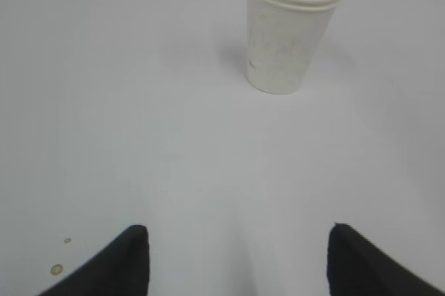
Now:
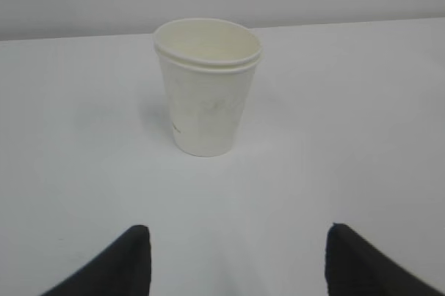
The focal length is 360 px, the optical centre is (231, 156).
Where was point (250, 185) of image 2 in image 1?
[313, 121]
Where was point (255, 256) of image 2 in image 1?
[314, 176]
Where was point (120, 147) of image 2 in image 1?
[199, 78]
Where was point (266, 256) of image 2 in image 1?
[323, 178]
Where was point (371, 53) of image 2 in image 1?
[444, 18]
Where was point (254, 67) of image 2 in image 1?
[333, 8]
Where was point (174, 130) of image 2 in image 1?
[248, 67]
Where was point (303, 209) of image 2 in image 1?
[361, 145]
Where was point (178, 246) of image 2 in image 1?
[248, 160]
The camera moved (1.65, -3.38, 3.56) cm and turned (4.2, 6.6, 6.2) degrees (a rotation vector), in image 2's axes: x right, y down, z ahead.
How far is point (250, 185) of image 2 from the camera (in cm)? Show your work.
In image 1: (313, 121)
Lens distortion: small
Corrected for the turn = (313, 121) rotated by (-4.2, -6.6, -6.2) degrees = (267, 142)
Parallax in y = 142 - 185 = -43 px
Pixels from centre = 142 - 156 = -14 px
Depth = (focal length * move down - pixels from centre * move ahead) / parallax = (360 * (-3.38) - (-14) * 3.56) / (-43) = (-1216.8 - (-49.84)) / (-43) = -1166.96 / (-43) = 27.1 cm
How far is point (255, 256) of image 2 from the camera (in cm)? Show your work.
In image 1: (314, 176)
Lens distortion: small
Corrected for the turn = (314, 176) rotated by (-4.2, -6.6, -6.2) degrees = (275, 195)
Parallax in y = 195 - 256 = -61 px
Pixels from centre = 195 - 156 = 39 px
Depth = (focal length * move down - pixels from centre * move ahead) / parallax = (360 * (-3.38) - 39 * 3.56) / (-61) = (-1216.8 - 138.84) / (-61) = -1355.64 / (-61) = 22.2 cm
